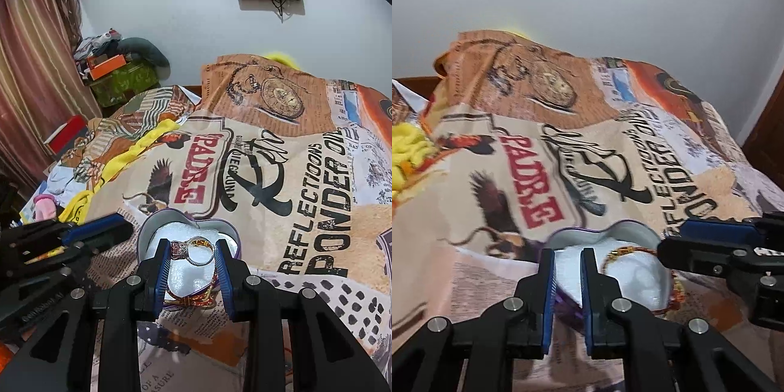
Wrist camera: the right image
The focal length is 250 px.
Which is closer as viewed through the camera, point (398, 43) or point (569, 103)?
point (569, 103)

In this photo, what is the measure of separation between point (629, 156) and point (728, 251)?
21.2cm

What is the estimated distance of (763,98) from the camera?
1.69 metres

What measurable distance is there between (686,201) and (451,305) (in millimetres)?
266

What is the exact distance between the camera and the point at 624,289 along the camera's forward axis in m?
0.17

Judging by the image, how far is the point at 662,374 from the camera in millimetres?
50

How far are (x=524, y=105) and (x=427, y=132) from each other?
0.21m

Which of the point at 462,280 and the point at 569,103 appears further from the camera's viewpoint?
the point at 569,103

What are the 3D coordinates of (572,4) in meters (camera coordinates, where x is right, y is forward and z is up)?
(-0.061, 1.024, 1.009)

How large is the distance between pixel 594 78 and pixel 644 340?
2.356 ft

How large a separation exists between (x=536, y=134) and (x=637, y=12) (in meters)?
1.22

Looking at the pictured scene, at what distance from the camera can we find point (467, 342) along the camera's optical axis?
6.0 centimetres

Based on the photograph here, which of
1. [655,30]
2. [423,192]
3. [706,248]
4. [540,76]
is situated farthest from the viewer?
[655,30]

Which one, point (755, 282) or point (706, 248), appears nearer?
point (755, 282)

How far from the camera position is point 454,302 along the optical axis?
134 millimetres

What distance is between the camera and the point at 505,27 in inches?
40.89

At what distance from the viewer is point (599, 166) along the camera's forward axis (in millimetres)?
278

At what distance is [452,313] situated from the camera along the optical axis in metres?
0.13

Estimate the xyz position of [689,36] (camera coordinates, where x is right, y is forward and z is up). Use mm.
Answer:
(678, 1276, 1018)

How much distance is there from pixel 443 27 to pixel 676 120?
124.7 centimetres

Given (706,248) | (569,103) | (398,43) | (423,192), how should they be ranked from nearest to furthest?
1. (706,248)
2. (423,192)
3. (569,103)
4. (398,43)

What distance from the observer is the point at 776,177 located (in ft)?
5.37

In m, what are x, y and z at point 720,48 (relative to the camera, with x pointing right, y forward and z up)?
(0.961, 1.355, 1.036)
